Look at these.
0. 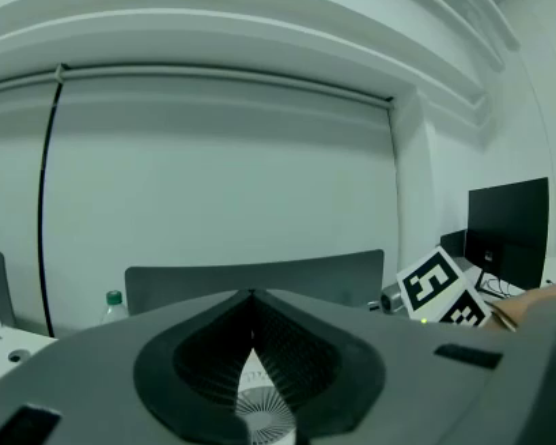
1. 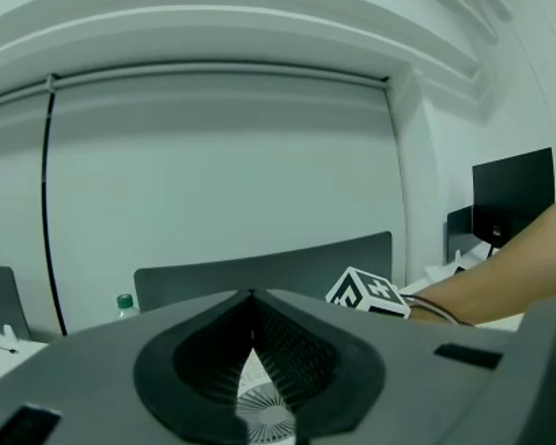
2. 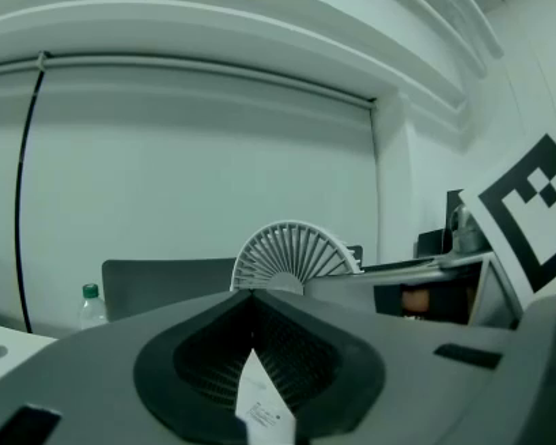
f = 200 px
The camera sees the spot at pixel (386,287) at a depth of 11.0 cm.
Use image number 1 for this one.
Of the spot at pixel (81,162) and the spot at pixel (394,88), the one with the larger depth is the spot at pixel (394,88).
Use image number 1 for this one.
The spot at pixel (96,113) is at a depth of 56.8 cm.
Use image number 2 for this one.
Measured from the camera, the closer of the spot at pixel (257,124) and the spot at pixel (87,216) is the spot at pixel (87,216).
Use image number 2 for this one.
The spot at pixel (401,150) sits 100.5 cm from the camera.
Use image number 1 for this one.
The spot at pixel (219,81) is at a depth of 72.6 cm.
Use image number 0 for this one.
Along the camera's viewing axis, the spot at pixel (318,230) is 92.8 cm out.
